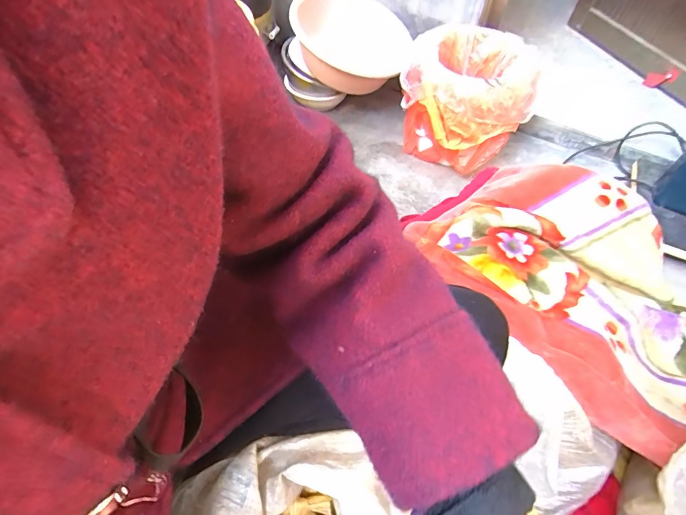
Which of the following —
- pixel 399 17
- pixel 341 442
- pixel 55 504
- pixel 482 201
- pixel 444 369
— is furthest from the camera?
pixel 399 17

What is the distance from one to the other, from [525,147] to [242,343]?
1.12 meters

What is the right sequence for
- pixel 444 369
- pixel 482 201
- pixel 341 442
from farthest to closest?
pixel 482 201 > pixel 341 442 > pixel 444 369

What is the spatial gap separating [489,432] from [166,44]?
205mm

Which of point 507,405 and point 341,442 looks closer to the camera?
point 507,405

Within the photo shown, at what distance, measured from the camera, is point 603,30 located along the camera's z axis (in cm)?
140.2

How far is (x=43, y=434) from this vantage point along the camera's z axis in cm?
12.0

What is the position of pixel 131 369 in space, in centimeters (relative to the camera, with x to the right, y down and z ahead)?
(-8.2, 4.3, 14.8)

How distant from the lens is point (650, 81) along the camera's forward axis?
121.0cm

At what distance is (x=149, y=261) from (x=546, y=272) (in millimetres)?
672

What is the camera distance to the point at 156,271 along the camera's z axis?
12.9 centimetres

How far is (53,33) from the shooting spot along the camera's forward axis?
0.09 m

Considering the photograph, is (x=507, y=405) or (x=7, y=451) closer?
(x=7, y=451)

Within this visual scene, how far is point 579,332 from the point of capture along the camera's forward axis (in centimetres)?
59.1

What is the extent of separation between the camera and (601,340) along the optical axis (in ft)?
1.93

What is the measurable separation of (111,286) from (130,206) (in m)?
0.03

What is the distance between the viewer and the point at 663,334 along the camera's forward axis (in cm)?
66.5

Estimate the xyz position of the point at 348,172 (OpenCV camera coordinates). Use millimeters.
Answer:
(3, -49, 221)

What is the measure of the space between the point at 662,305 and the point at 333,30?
111.3 centimetres

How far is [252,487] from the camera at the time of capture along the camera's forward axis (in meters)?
0.32

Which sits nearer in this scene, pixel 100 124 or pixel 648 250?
pixel 100 124

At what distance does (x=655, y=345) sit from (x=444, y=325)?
678mm

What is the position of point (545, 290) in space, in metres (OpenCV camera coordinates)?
(0.341, 0.055, 0.643)
